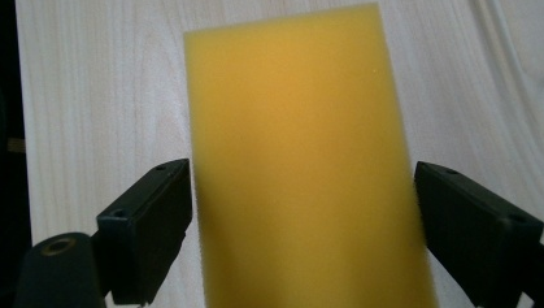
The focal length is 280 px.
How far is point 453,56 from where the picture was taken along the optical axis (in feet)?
0.408

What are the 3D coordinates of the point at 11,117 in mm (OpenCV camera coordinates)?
(-177, -25, 190)

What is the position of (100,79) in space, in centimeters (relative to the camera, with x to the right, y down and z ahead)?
(-8.3, -3.6, 13.6)

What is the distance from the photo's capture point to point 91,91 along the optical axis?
136 millimetres

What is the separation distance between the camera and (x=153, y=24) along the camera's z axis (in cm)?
13.8

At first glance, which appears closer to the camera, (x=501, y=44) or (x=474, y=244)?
(x=474, y=244)

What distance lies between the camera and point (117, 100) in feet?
0.440

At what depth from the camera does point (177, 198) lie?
0.085m

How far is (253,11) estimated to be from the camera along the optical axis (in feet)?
0.445

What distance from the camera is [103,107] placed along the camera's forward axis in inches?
5.29

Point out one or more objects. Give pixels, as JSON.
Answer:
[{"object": "sponge", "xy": [299, 159]}]

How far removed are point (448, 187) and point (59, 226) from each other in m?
0.156

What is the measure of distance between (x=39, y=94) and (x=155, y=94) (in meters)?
0.059

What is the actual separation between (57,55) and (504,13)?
212 mm

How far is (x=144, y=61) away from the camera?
136 millimetres

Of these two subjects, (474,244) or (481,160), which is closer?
(474,244)

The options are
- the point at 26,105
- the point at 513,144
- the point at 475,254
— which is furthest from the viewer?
the point at 26,105
